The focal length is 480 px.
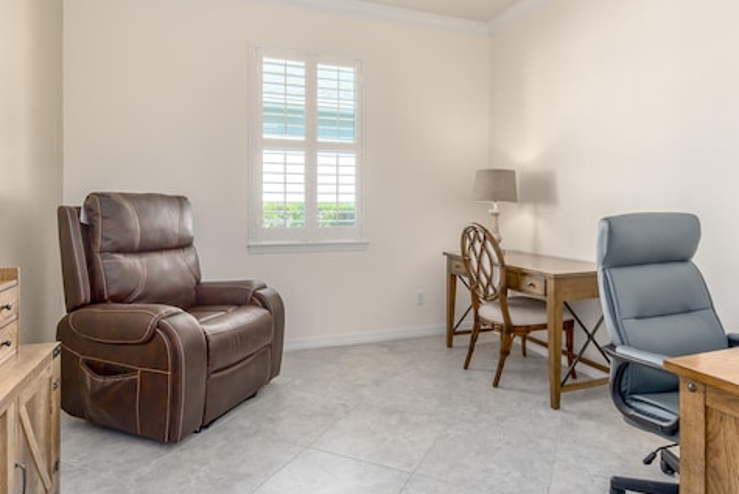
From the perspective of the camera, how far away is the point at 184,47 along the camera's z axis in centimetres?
323

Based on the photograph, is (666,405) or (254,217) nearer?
(666,405)

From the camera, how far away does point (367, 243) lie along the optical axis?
3765 millimetres

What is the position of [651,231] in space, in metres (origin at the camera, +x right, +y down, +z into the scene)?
(1.12, -0.06, 1.87)

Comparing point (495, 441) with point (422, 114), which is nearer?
point (495, 441)

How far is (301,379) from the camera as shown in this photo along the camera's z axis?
304cm

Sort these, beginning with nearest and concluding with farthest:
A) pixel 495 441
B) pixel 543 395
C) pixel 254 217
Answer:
pixel 495 441
pixel 543 395
pixel 254 217

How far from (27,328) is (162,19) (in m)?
2.09

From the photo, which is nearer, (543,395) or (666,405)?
(666,405)

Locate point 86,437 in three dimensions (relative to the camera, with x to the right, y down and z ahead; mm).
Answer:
(-1326, 883, 2310)

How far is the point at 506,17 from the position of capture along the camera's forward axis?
3715 millimetres

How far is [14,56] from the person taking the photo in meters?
2.26

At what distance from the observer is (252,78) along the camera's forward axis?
3.38 metres

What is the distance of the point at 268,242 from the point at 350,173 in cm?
82

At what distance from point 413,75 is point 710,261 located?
2467 millimetres

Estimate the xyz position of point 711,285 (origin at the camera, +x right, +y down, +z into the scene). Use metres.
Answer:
(1.67, 0.19, 2.31)

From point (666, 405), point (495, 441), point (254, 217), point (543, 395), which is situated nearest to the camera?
point (666, 405)

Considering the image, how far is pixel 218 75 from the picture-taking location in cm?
331

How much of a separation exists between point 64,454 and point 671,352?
2.52 m

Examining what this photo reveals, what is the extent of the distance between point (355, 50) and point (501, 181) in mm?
1510

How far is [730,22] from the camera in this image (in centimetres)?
215

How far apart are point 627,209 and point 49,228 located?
11.2 feet

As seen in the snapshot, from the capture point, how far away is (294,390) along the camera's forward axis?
287 cm
